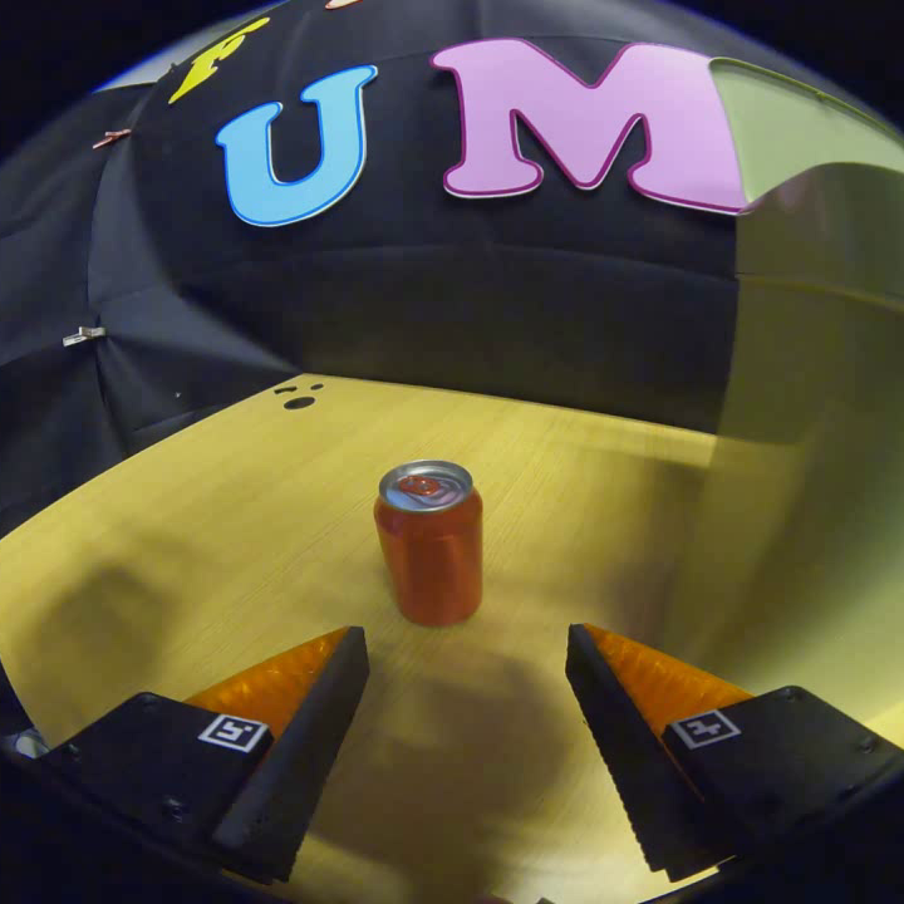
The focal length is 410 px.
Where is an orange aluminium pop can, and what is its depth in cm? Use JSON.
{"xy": [427, 506], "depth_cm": 20.3}
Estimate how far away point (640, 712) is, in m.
0.08
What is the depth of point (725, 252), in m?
0.30
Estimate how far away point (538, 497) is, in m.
0.40
